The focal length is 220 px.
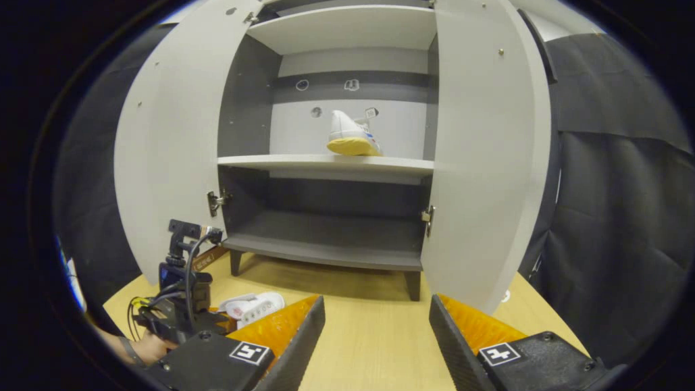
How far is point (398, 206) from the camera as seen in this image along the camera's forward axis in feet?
2.241

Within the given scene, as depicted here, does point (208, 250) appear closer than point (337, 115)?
No

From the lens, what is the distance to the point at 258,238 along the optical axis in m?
0.520

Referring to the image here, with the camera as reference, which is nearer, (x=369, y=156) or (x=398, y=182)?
(x=369, y=156)

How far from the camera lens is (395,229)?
1.950ft

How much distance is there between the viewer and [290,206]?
75.3 centimetres

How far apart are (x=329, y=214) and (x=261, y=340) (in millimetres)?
634

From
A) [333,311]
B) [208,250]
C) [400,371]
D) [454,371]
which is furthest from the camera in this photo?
[208,250]

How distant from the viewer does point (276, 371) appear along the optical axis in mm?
55

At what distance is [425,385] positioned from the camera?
0.210m

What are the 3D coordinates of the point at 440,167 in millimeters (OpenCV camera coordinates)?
(146, -55, 334)

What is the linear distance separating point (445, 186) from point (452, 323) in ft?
0.828

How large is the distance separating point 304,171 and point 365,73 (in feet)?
1.330

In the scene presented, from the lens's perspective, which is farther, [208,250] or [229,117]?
[208,250]

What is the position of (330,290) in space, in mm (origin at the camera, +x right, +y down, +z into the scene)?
(-46, 263, 506)

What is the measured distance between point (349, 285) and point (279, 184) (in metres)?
0.442

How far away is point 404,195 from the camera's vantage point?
2.203 ft

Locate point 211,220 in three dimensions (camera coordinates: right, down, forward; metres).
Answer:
(-0.319, 0.050, 0.448)

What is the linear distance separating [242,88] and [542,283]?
1.465 meters

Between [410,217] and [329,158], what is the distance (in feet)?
1.339

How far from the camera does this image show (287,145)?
68.1 centimetres

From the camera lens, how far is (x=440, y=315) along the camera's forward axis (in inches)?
4.15

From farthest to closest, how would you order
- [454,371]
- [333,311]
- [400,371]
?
1. [333,311]
2. [400,371]
3. [454,371]
